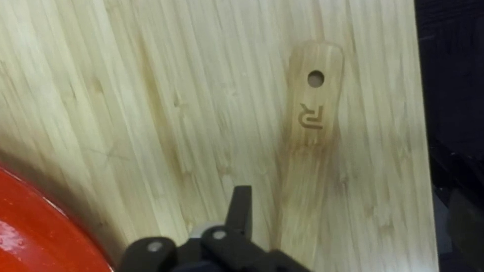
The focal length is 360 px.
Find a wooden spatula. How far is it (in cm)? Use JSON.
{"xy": [316, 60], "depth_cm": 16.6}
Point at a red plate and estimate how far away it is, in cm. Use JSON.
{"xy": [32, 251], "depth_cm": 21.7}
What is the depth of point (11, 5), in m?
0.180
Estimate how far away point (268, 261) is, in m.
0.094
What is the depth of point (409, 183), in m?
0.187
